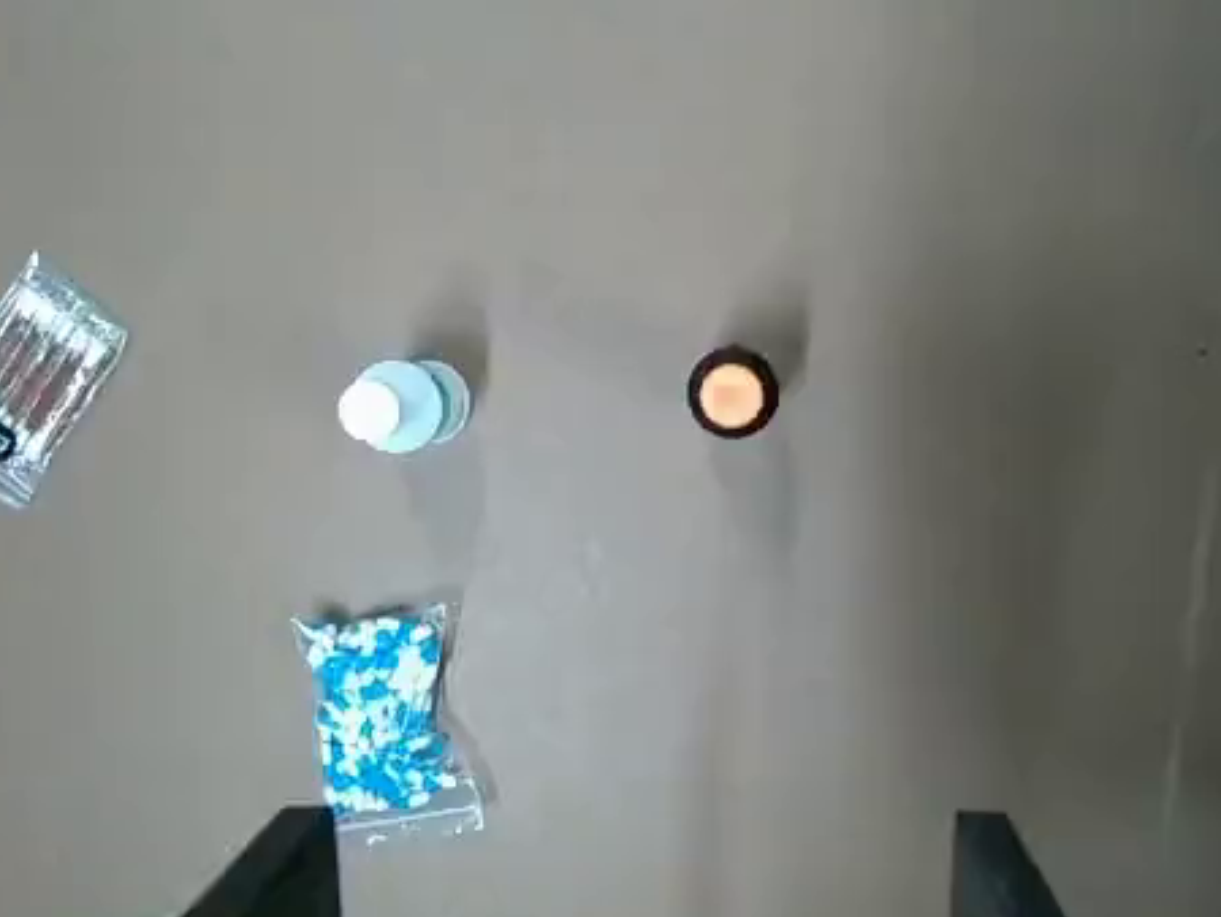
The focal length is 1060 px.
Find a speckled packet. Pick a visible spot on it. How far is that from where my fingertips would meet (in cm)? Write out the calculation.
Where the fingertips would meet: pixel (651, 828), depth ≈ 15.6 cm
Speckled packet: pixel (397, 777), depth ≈ 60.8 cm
Forward = object depth − fingertip depth = 60.8 − 15.6 = 45.2 cm
Right of the fingertips ≈ -17.1 cm
Down from the fingertips ≈ 11.7 cm
Straight-line distance = √(forward² + right² + down²) = √(45.2² + (-17.1)² + 11.7²) = 49.7 cm
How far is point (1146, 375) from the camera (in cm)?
56.7
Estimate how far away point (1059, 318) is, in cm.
56.6
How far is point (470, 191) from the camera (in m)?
0.574
